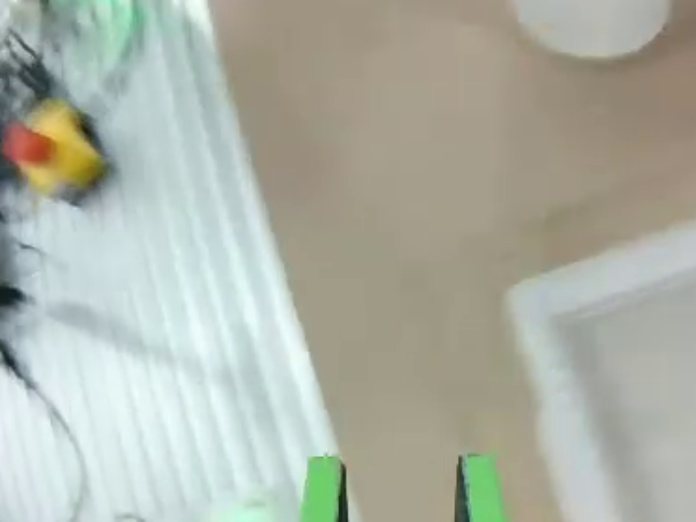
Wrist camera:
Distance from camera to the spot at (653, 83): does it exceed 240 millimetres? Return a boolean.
True
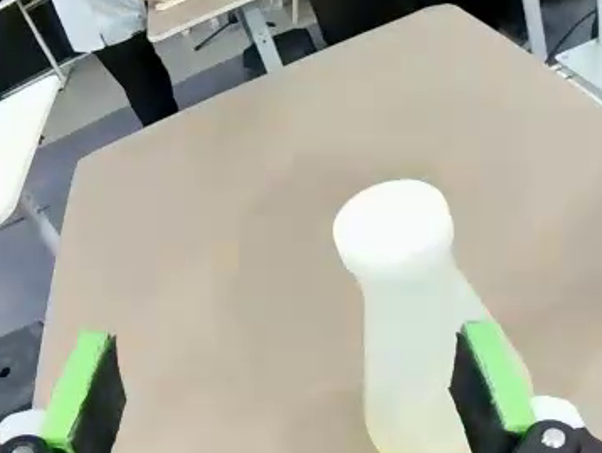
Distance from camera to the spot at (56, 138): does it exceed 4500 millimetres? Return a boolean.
False
